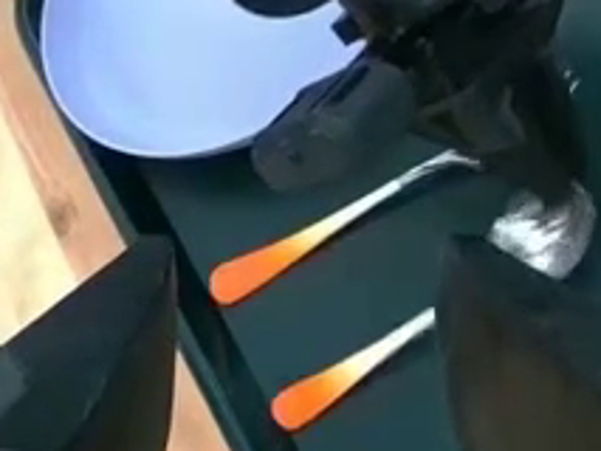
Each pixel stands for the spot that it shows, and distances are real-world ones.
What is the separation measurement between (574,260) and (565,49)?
0.11 metres

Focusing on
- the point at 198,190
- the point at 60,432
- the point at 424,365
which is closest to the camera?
the point at 60,432

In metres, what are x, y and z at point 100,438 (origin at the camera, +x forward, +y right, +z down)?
(0.068, -0.015, 0.016)

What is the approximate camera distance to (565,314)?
0.275 feet

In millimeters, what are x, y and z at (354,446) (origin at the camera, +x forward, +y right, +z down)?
(415, 22, 96)

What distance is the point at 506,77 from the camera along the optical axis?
32.0cm

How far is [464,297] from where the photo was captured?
0.324ft

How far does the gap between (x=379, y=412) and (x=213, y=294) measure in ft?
0.36

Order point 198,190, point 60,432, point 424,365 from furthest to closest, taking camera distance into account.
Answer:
1. point 198,190
2. point 424,365
3. point 60,432

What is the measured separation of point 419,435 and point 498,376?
326mm

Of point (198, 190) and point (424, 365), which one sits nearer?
point (424, 365)

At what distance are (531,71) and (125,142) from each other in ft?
0.82

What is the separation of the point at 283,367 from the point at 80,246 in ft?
0.52

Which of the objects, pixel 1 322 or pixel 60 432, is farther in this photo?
pixel 1 322

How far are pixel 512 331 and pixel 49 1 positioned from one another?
543 millimetres

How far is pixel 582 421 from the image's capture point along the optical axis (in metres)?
0.07

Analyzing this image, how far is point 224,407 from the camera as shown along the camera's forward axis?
43.2 cm

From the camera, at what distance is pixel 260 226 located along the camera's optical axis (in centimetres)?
47.8

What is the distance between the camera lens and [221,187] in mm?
499

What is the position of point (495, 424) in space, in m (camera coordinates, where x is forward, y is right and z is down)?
(0.091, 0.018, 0.019)

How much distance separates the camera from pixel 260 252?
1.545ft

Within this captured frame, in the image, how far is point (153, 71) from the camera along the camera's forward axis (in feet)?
1.79
